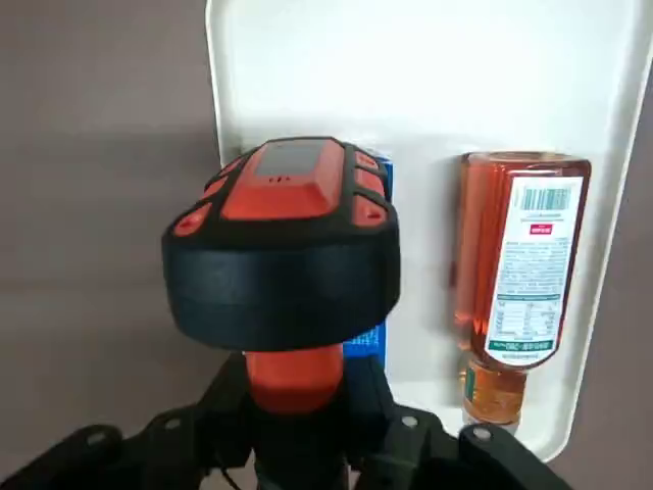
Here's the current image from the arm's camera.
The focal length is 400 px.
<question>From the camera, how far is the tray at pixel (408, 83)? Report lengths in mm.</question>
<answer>249 millimetres</answer>
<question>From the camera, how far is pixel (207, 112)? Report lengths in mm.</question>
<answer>261 millimetres</answer>
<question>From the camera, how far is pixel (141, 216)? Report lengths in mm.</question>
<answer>285 millimetres</answer>
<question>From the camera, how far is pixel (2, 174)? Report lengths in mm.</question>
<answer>279 millimetres</answer>
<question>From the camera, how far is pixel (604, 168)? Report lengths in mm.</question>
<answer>262 millimetres</answer>
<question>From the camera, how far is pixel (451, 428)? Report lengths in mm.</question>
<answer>335 millimetres</answer>
